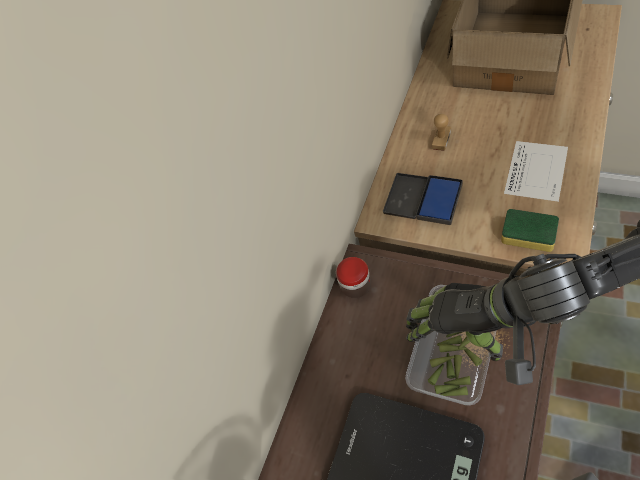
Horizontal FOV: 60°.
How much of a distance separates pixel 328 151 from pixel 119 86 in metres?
0.516

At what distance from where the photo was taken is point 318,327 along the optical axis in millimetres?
1058

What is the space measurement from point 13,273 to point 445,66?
1.209 metres

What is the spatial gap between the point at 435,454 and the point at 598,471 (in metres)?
0.933

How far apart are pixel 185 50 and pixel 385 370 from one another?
25.66 inches

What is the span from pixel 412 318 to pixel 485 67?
712 millimetres

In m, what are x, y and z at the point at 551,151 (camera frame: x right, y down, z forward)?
(0.490, -0.187, 1.180)

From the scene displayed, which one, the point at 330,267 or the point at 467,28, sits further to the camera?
the point at 467,28

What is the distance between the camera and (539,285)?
2.102 ft

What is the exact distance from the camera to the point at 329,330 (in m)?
1.050

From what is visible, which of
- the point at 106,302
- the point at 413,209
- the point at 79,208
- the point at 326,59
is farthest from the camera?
the point at 413,209

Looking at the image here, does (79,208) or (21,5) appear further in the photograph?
(79,208)

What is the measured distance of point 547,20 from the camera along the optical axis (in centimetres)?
140.5

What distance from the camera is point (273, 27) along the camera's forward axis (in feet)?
2.313

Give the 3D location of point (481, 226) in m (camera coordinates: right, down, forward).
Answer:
(0.322, -0.027, 1.111)

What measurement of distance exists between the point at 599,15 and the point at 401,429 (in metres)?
1.137

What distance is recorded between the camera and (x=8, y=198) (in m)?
0.397

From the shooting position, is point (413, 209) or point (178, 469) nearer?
point (178, 469)

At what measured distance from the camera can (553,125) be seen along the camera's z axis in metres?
1.218

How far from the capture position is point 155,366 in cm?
60.1

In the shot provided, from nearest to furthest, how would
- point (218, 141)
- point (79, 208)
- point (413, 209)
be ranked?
1. point (79, 208)
2. point (218, 141)
3. point (413, 209)

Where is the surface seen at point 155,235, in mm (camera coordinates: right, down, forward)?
(-165, -5, 560)

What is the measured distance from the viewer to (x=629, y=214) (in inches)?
76.97
